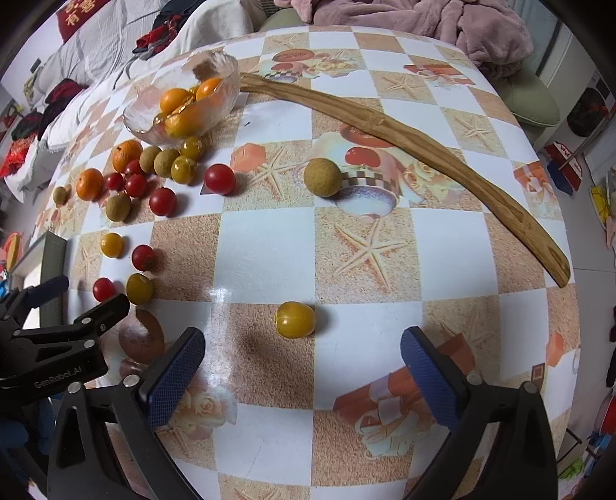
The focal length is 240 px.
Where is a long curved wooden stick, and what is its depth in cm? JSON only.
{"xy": [404, 134], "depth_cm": 15.5}
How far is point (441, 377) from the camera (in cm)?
6.7
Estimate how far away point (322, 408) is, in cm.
12.1
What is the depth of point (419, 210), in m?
0.147
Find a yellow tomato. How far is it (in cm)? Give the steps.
Location: (295, 319)
Edges: (274, 320), (316, 320)
Size in pixels = 316 - 274 = 42 px
Physical size ≈ 2.2 cm
Distance = focal length × physical size / size in pixels = 240 × 2.2 / 42 = 12.6 cm
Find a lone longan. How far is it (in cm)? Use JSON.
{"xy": [322, 177], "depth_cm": 14.0}
